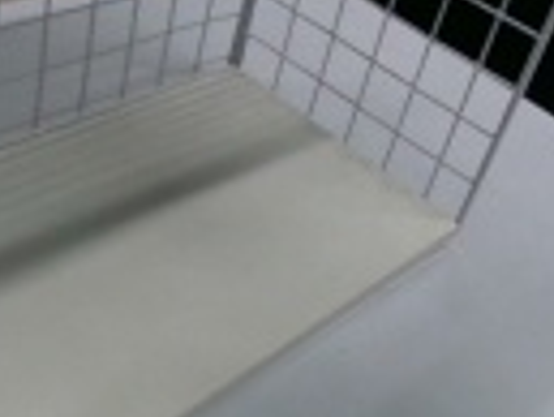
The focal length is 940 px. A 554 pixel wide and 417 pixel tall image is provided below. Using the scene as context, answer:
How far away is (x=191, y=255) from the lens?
1.245ft

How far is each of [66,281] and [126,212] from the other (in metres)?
0.049

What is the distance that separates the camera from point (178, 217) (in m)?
0.396

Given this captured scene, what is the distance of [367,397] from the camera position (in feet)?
1.185

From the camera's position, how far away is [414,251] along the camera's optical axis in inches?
16.51

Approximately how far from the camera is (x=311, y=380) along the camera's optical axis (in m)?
0.362

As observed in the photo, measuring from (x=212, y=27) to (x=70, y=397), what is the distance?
11.33 inches

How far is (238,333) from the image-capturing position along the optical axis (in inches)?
13.92

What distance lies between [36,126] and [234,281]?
12.0cm

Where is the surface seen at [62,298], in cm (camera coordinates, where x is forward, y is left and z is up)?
(34.4, 7.9, -3.3)

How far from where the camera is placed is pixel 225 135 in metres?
0.452

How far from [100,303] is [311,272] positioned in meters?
0.091

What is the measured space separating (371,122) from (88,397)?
25.6cm

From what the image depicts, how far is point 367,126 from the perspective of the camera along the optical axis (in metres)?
0.509

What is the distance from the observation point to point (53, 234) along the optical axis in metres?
0.367

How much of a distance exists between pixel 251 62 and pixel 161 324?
229 mm

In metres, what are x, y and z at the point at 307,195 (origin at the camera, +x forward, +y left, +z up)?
(0.430, -0.014, 0.006)

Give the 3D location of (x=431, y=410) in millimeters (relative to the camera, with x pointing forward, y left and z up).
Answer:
(365, -60, -79)
